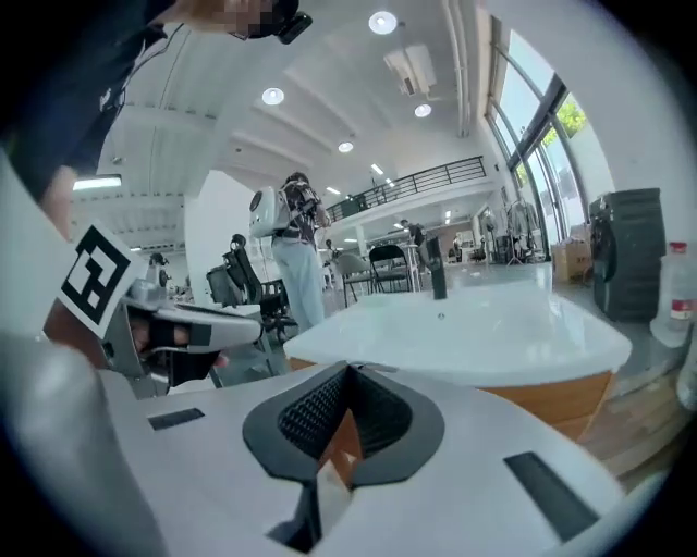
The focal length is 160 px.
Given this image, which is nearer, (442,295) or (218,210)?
(442,295)

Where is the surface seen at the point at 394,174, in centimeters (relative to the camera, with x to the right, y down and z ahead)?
(172.5, -408.3, 548.0)

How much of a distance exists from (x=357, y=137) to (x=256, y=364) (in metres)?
7.61

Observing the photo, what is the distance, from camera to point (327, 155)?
6021 mm

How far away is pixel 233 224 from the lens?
116.13 inches

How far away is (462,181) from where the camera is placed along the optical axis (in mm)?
4206

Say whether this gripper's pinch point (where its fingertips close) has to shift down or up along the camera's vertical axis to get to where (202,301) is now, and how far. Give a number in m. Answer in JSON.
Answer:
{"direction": "down", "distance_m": 0.266}

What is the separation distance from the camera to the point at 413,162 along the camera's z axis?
4.99m

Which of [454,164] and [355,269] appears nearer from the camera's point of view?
[355,269]

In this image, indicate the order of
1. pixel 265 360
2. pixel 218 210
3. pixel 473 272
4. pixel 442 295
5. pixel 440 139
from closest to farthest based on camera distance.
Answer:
pixel 442 295, pixel 265 360, pixel 218 210, pixel 473 272, pixel 440 139

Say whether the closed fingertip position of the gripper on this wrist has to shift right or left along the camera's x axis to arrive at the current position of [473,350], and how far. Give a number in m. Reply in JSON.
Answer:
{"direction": "right", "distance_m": 0.198}

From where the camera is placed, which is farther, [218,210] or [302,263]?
[218,210]

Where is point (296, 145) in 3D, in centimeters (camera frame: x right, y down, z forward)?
(-198.4, -517.1, 499.7)

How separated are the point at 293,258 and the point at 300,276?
0.15 meters

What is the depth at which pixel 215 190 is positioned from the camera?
2.63m

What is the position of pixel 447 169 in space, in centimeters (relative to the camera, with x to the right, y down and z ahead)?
(328.4, -379.9, 440.9)

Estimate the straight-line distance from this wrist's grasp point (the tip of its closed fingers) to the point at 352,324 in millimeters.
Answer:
313

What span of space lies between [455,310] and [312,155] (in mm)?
7867

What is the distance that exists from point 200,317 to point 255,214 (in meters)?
1.18

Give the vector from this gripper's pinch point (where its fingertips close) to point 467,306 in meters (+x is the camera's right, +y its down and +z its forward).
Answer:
(0.304, 0.008, 0.252)

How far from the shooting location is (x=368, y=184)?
19.928 ft

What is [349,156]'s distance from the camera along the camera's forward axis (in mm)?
5723

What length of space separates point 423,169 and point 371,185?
2067mm

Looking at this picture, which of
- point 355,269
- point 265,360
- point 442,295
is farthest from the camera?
point 355,269

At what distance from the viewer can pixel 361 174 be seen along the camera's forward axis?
5979 millimetres

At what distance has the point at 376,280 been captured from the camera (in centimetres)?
215.5

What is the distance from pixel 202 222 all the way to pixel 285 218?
8.225 ft
